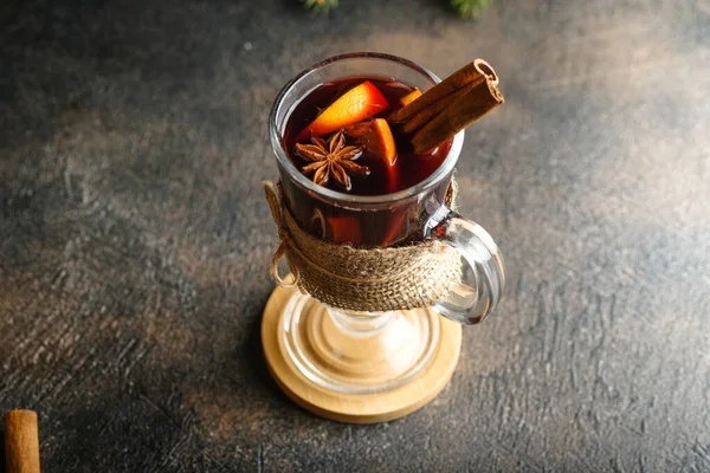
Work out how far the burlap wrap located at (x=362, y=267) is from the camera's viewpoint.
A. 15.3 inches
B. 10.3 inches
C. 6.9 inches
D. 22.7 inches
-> D
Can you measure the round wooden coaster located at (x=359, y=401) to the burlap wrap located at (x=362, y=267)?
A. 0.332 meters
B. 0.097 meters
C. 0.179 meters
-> B
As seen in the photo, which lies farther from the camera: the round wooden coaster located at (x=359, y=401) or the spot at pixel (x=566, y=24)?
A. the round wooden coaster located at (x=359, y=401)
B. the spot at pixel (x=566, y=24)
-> B
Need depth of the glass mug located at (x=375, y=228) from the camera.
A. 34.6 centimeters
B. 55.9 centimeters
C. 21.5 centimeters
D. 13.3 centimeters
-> B
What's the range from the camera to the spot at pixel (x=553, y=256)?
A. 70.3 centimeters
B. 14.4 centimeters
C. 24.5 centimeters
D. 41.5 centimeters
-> A
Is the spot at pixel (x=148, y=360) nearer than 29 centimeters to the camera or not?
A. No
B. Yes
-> A
